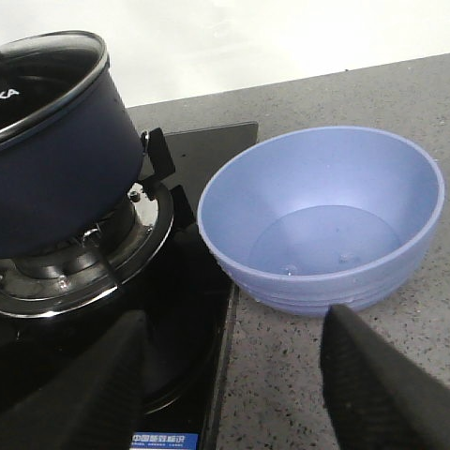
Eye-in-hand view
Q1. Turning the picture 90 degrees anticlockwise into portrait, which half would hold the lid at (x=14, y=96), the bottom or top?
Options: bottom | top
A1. bottom

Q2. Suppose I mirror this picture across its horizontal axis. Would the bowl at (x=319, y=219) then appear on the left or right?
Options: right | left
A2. right

